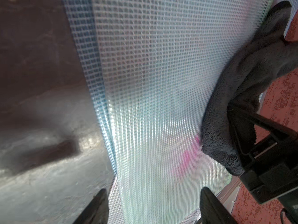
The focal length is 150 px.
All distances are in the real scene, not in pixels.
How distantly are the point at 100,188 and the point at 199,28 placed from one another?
16.1cm

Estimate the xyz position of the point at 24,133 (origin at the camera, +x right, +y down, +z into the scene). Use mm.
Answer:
(-68, 11, 84)

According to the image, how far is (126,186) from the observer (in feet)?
0.495

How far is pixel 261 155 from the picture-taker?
0.167 metres

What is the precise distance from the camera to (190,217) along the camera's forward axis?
0.310 meters

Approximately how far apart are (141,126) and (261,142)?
0.494 ft

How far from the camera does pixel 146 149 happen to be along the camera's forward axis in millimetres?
150

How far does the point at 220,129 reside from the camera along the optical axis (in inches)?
7.75

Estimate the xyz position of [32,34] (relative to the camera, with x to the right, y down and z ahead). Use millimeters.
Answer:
(-55, -34, 73)

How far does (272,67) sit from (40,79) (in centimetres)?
24.6

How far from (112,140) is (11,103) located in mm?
65

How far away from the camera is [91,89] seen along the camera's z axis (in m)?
0.098

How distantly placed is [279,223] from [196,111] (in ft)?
1.994

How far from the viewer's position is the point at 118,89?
0.358 feet

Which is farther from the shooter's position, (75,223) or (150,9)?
(150,9)

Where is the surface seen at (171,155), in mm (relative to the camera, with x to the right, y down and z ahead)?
(27, 50, 180)

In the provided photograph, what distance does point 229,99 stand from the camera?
7.94 inches

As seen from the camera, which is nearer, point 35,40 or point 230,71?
point 35,40

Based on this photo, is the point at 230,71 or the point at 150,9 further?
the point at 230,71

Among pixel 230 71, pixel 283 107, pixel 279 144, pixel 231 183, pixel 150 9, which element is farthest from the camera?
pixel 231 183

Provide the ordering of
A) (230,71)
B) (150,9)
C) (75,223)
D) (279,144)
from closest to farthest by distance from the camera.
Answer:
(75,223), (150,9), (279,144), (230,71)

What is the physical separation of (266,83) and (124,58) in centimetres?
20.2

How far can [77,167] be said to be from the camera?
11.1 cm
